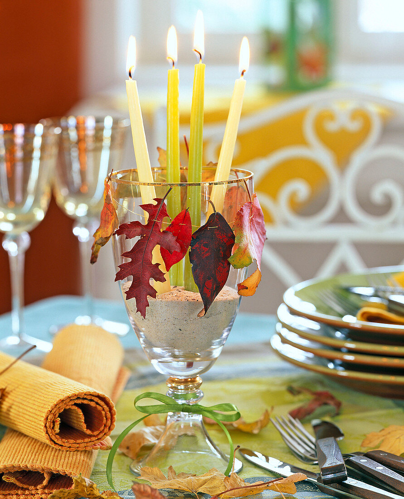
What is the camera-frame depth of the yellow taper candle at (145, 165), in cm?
94.4
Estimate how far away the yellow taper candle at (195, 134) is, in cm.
94.2
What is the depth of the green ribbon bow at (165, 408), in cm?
97.0
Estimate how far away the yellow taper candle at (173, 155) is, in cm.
95.2
